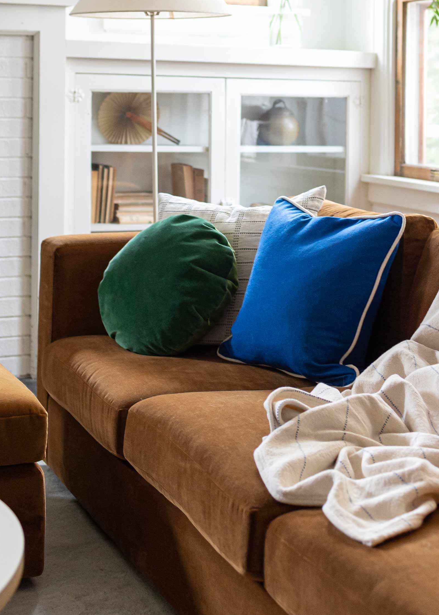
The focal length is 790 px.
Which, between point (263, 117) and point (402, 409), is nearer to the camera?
point (402, 409)

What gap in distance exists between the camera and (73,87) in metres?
3.28

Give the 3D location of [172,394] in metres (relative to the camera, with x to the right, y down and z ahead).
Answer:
(-0.10, 0.19, 1.71)

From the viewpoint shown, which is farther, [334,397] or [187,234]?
[187,234]

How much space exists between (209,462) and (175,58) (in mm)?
2402

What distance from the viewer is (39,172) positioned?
3.18 metres

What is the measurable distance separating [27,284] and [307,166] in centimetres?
140

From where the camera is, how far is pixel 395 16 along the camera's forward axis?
11.7ft

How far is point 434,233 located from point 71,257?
3.32 feet

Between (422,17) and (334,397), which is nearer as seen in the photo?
(334,397)

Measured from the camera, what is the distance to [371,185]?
12.2 ft

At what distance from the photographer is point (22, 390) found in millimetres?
1737

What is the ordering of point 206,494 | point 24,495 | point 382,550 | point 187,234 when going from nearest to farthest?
point 382,550 → point 206,494 → point 24,495 → point 187,234

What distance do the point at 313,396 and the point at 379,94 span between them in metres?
2.55

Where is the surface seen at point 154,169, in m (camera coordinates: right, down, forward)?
(-0.23, -0.49, 2.81)

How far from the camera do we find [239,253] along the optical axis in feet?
7.12

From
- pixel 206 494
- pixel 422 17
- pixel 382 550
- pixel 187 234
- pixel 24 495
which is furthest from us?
pixel 422 17

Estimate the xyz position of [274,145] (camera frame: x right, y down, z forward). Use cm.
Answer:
(25, -75, 363)

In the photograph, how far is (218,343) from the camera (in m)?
2.12

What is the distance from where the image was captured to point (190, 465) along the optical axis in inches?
54.6

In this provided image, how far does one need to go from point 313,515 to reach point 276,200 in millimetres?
1108

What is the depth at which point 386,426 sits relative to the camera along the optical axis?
1343mm

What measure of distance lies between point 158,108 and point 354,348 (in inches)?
78.5
